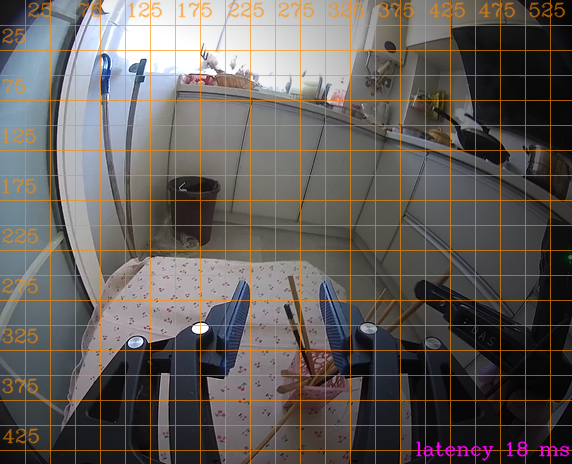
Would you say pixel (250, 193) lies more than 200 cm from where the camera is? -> No
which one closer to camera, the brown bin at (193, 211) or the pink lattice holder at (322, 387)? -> pink lattice holder
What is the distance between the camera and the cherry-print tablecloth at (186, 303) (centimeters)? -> 42
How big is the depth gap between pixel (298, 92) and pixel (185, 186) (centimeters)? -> 33
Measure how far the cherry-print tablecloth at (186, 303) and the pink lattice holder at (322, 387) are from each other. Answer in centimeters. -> 32
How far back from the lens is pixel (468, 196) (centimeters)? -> 61
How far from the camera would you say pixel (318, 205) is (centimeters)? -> 133
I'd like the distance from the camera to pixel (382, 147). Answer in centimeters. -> 118
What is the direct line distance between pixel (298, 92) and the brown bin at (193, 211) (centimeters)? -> 111
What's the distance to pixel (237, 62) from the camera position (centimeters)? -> 128
